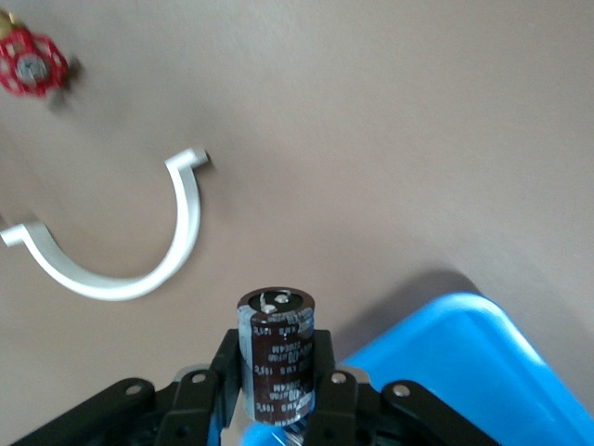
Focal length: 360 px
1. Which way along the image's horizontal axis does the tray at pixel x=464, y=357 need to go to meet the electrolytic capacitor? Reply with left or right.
Left.
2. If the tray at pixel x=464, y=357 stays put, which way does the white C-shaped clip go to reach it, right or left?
Right.
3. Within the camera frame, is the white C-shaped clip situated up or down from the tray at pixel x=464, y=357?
Up.
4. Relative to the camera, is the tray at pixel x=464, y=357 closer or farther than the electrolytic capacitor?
Farther.
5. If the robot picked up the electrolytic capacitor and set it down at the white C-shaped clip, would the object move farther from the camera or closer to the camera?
Farther.
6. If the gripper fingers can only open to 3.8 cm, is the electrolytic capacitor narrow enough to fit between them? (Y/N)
Y.
